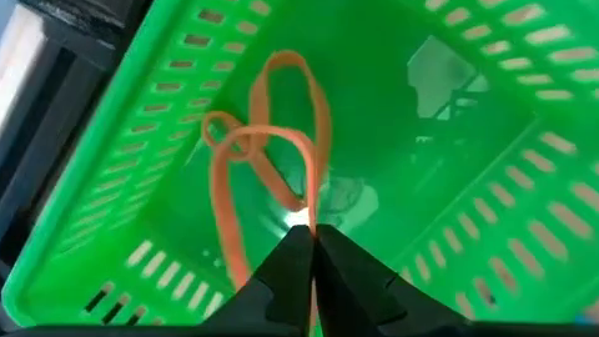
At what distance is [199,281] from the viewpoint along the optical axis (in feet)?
0.528

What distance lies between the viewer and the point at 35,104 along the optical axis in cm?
13.6

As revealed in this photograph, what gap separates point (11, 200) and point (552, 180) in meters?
0.185

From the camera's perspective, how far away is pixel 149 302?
0.143m

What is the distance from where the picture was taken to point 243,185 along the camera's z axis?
0.496ft

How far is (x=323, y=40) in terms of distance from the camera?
13.2 centimetres

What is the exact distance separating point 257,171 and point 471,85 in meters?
0.076

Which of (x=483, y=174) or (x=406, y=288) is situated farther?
(x=483, y=174)

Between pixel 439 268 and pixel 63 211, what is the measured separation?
115mm

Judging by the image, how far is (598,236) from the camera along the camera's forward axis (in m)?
0.095

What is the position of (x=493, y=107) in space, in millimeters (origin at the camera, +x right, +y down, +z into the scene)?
(61, -19, 131)

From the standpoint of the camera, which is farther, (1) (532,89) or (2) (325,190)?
(2) (325,190)

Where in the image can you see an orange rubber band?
[275,151]

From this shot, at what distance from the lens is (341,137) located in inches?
5.56

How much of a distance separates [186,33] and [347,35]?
57mm

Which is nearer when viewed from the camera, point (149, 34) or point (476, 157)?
point (149, 34)

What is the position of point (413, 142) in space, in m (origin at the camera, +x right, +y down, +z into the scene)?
(0.038, -0.009, 0.138)

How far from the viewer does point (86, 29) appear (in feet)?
0.373
